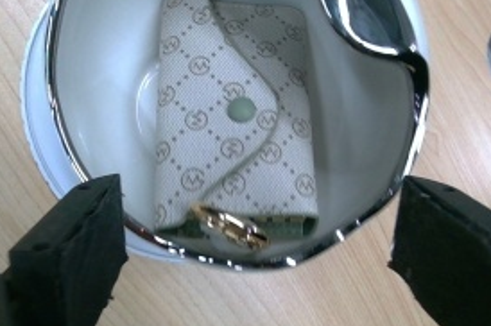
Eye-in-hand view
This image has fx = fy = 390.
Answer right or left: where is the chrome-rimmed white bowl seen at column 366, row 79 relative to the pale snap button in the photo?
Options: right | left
right

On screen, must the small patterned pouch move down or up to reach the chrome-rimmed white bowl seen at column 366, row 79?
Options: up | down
up

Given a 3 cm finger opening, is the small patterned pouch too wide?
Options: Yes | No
Yes

